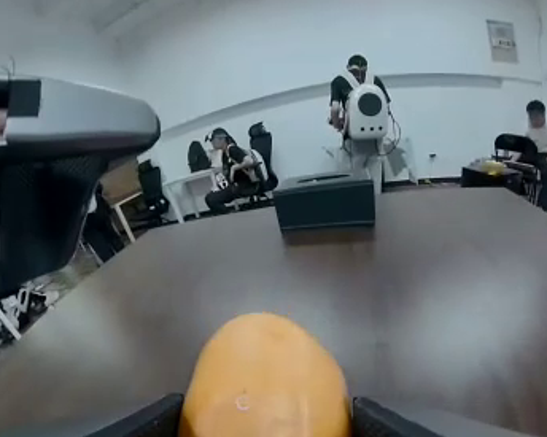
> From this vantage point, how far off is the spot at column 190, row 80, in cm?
approximately 357.1 centimeters
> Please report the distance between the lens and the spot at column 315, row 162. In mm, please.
approximately 3801 millimeters
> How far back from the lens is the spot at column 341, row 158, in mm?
approximately 2704 millimeters
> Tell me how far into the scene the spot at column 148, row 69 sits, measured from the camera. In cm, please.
approximately 357.3 centimeters
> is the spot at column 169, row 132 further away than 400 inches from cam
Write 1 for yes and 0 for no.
0
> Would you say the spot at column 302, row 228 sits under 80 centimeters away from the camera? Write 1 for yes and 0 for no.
1
